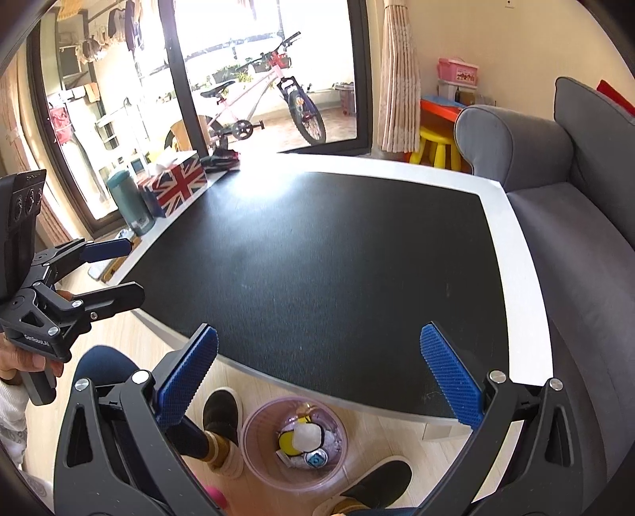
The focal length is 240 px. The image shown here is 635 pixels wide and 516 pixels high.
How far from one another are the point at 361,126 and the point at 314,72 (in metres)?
0.541

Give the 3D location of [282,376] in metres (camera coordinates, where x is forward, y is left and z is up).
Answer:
(0.240, 0.037, -0.128)

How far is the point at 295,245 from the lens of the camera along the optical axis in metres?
0.381

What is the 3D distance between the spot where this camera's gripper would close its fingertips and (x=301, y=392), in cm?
15.4

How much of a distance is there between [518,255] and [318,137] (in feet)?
5.467

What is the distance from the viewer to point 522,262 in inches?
11.82

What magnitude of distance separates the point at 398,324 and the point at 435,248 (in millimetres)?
147

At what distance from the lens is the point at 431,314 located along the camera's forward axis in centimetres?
27.0

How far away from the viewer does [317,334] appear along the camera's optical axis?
273mm

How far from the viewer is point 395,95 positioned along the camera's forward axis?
1.072 meters

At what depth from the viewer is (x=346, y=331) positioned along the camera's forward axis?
27.1 cm

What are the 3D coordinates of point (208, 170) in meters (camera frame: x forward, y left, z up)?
(0.625, 0.313, 0.249)

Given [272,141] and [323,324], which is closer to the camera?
[323,324]

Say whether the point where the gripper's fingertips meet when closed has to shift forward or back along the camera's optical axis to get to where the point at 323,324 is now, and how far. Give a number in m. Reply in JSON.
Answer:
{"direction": "forward", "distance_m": 0.152}

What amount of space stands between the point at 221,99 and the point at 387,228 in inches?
63.60

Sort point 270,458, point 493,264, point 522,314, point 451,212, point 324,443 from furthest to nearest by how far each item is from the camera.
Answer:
point 324,443 > point 270,458 > point 451,212 > point 493,264 > point 522,314

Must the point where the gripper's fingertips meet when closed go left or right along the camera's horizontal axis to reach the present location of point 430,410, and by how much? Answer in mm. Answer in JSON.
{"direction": "right", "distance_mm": 113}

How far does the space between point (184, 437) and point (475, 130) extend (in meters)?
0.977

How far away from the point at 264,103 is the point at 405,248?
1.665 m

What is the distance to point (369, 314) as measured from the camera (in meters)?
0.283

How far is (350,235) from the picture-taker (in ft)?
1.255

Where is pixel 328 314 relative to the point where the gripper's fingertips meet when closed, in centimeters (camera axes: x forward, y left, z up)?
(16.0, -1.2, -3.3)

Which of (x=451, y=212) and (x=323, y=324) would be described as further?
(x=451, y=212)

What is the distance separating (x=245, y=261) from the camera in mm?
368

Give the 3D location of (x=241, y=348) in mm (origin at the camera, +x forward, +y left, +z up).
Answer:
(267, 91, -109)

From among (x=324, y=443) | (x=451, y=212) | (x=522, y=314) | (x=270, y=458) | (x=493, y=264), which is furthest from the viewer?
(x=324, y=443)

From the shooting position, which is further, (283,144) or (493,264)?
(283,144)
